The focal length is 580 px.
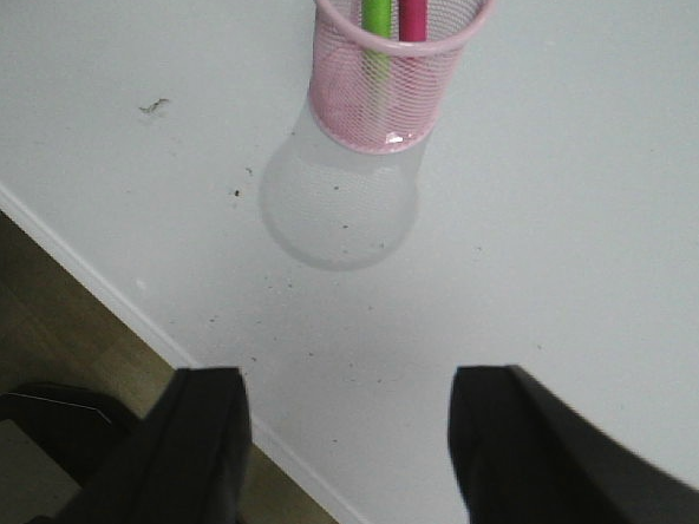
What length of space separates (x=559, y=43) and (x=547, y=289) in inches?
6.83

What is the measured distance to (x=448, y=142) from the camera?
35.8 cm

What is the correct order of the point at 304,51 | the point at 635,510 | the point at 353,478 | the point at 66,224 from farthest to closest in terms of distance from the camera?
the point at 304,51 > the point at 66,224 > the point at 353,478 > the point at 635,510

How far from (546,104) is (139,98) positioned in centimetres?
25.2

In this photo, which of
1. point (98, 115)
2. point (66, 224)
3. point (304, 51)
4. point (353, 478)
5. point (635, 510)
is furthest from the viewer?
point (304, 51)

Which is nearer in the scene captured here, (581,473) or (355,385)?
(581,473)

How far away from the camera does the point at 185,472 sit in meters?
0.082

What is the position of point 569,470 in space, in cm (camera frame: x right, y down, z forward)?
(3.1, 2.9, 8.3)

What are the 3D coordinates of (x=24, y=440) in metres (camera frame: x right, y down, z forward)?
(-0.473, 0.260, 0.845)

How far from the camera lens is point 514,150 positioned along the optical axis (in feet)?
1.183

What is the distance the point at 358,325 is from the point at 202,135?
0.477ft

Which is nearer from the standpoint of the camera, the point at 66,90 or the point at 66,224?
the point at 66,224

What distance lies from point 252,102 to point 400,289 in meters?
0.146

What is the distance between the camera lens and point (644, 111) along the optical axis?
1.244 feet

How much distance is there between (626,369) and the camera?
32.2 centimetres

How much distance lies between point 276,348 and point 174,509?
0.231 m

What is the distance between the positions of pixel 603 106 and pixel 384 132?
0.503ft

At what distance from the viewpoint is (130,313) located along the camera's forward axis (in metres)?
0.304

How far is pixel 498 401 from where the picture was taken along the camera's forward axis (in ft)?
0.335

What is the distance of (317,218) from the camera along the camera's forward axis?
33.2 centimetres

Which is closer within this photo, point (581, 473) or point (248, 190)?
point (581, 473)

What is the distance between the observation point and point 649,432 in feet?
1.025

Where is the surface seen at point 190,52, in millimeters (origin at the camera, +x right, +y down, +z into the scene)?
(-99, -130, 360)
